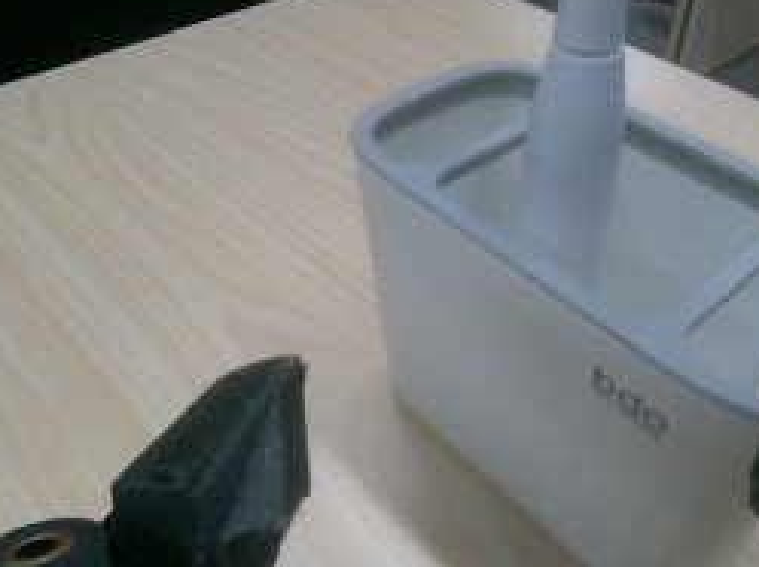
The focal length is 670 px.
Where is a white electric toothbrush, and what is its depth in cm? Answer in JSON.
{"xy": [577, 111], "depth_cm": 14.6}
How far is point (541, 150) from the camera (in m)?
0.157
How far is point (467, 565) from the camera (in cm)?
22.4
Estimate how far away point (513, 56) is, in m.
0.454
